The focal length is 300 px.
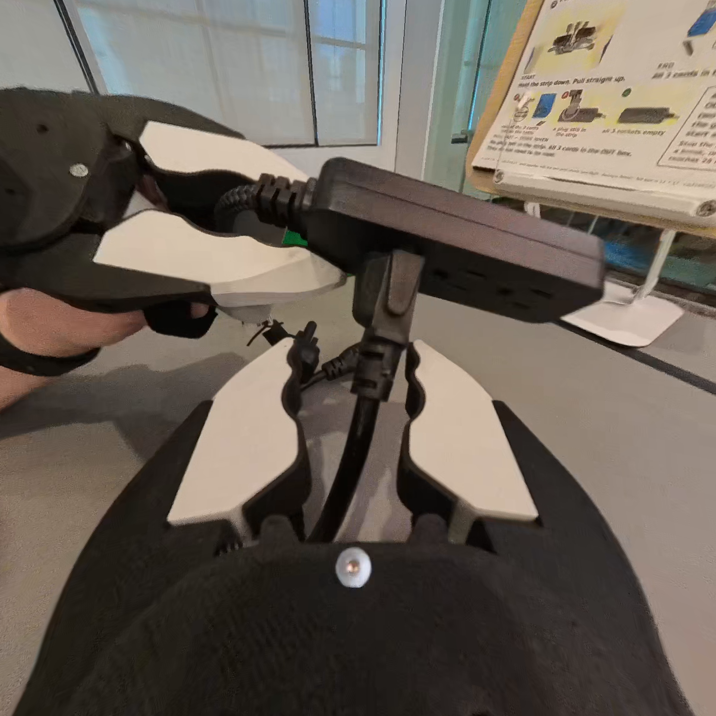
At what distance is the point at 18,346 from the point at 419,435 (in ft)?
0.741

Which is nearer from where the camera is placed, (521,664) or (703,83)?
(521,664)

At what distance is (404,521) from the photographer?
0.609 feet

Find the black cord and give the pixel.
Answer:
(348, 457)

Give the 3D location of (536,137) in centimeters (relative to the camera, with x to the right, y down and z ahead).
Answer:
(20.2, -24.9, 34.0)

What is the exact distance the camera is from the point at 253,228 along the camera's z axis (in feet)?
0.476

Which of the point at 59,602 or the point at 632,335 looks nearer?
the point at 59,602

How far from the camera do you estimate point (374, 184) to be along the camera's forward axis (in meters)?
0.104

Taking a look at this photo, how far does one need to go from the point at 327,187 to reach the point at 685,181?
0.338 meters

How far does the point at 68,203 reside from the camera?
0.352 ft

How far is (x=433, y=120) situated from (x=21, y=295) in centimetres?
374.1

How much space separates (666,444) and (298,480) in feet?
0.987

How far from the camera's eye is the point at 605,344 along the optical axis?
0.338 meters

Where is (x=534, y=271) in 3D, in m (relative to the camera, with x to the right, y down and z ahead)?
(0.064, -0.031, 0.109)

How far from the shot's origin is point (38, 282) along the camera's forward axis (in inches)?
4.06

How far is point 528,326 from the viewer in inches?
14.28

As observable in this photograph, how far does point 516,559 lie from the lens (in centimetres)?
5.5

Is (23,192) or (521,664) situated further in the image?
(23,192)
